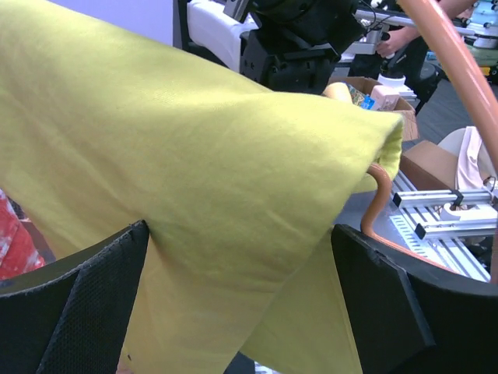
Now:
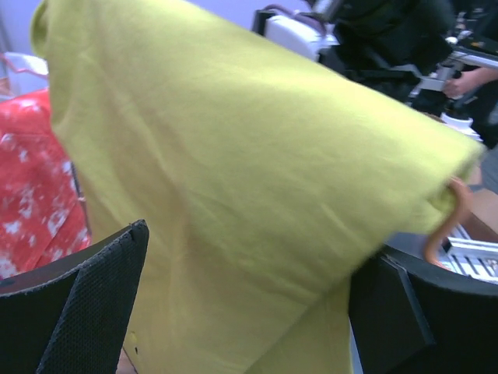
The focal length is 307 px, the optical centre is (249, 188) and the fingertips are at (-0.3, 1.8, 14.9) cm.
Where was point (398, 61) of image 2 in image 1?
[317, 41]
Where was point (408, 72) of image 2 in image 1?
[329, 49]
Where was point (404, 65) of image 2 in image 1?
[323, 44]
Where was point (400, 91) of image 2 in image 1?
[324, 68]
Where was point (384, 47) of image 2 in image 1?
[301, 30]
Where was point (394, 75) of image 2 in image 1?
[316, 53]
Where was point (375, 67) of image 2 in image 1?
[297, 48]
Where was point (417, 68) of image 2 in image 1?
[334, 46]
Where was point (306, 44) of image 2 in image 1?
[228, 28]
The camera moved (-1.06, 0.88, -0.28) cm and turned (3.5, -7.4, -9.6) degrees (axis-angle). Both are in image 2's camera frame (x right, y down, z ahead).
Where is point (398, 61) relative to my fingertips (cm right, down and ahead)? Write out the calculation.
Same point in image 1: (317, 41)
Lens distortion: too large to triangulate
Estimated depth ≈ 23.9 cm
Right of the camera ≈ 11.8 cm
Down from the camera ≈ -10.0 cm
From the fingertips = (right, down, depth) − fingertips = (11.8, -10.0, 23.9) − (-0.3, 1.8, 14.9) = (12.1, -11.8, 9.0) cm
If I closed now, would that point be between the fingertips? no
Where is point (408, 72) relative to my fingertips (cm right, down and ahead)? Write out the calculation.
Same point in image 1: (329, 49)
Lens distortion: too large to triangulate
Estimated depth ≈ 25.1 cm
Right of the camera ≈ 13.2 cm
Down from the camera ≈ -9.6 cm
From the fingertips = (right, down, depth) − fingertips = (13.2, -9.6, 25.1) − (-0.3, 1.8, 14.9) = (13.5, -11.4, 10.2) cm
If I closed now, would that point be between the fingertips? no
